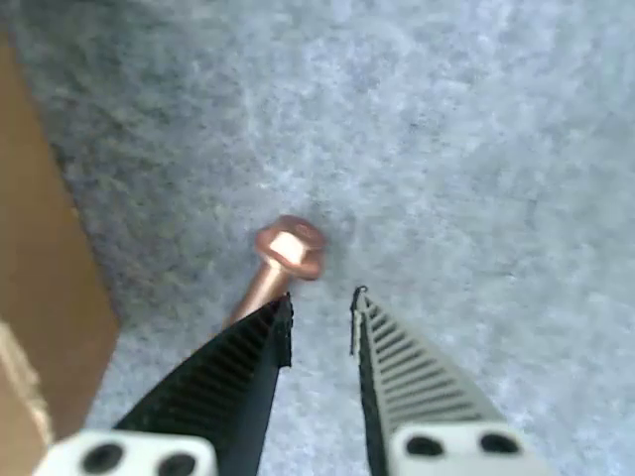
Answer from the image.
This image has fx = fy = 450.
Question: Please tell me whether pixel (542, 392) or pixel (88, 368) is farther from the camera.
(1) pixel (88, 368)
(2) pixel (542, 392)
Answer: (2) pixel (542, 392)

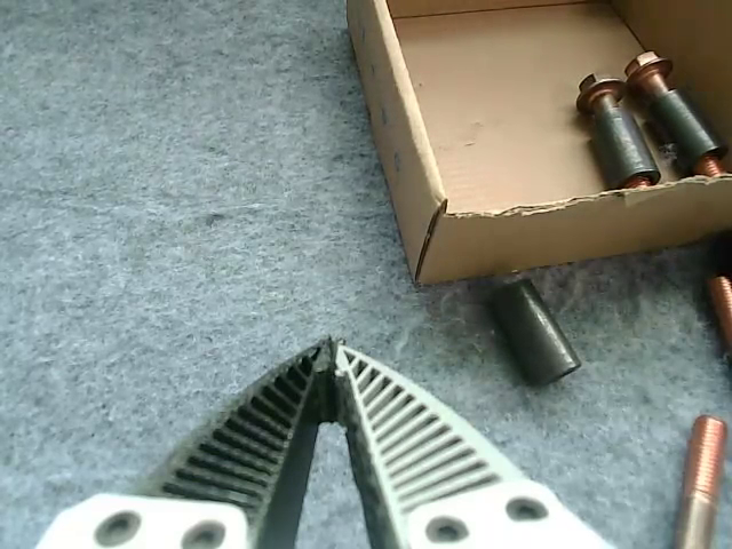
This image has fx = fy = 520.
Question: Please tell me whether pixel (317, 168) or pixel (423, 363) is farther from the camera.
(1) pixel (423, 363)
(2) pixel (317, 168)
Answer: (2) pixel (317, 168)

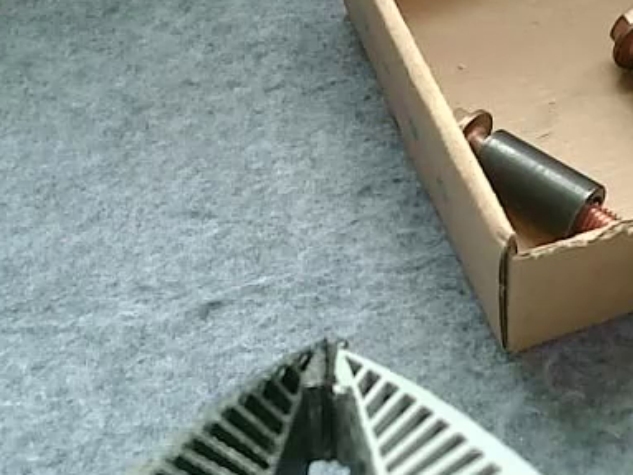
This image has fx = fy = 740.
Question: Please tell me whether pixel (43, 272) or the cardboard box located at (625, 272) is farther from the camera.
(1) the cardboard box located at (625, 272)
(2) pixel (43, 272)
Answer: (2) pixel (43, 272)

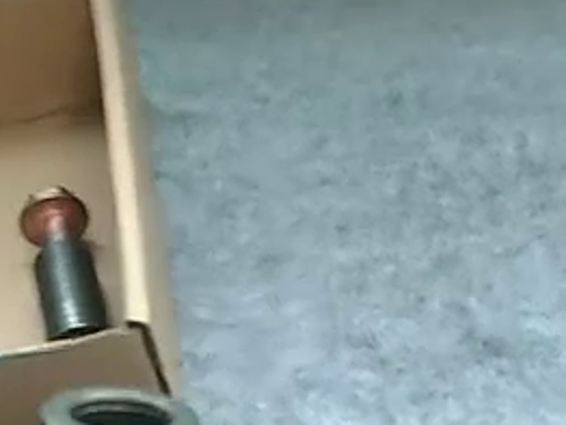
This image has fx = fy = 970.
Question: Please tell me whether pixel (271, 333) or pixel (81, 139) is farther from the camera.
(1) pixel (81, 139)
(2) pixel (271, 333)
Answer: (1) pixel (81, 139)

